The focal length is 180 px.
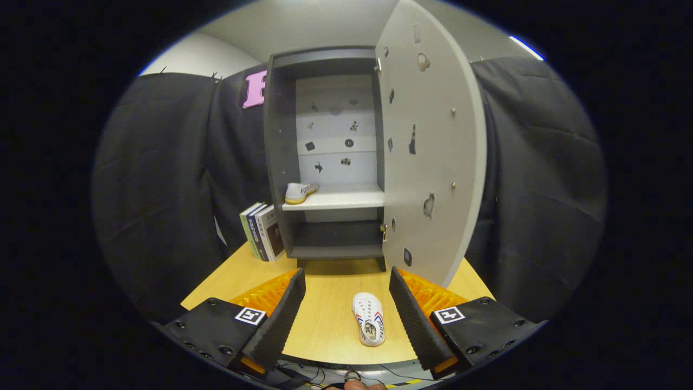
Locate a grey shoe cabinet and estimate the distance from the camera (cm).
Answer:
(281, 162), 54.5 cm

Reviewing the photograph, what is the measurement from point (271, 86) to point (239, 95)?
0.549 metres

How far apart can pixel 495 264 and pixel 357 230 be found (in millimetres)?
858

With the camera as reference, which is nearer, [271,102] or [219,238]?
[271,102]

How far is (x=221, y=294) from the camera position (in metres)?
0.446

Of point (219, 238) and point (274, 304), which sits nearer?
point (274, 304)

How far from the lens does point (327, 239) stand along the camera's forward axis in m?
0.642

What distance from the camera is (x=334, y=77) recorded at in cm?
60.3

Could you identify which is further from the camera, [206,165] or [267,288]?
[206,165]

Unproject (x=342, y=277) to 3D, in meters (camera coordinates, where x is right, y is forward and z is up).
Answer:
(-0.031, 0.589, -0.310)

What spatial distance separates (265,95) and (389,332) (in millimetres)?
853

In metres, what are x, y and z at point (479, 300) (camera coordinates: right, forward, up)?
(0.075, 0.067, -0.066)

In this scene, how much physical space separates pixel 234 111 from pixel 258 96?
172mm

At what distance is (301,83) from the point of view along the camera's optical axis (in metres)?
0.605

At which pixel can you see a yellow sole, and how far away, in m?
[299,192], 0.551 m

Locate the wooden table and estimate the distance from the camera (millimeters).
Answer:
(325, 319), 397 millimeters

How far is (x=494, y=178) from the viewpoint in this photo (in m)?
0.774

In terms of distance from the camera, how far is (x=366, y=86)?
2.044 feet

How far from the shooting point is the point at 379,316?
0.355 metres

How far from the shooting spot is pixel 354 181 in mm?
776

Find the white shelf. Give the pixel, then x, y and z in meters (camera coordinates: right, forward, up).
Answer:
(335,199), at (-0.049, 0.575, 0.009)
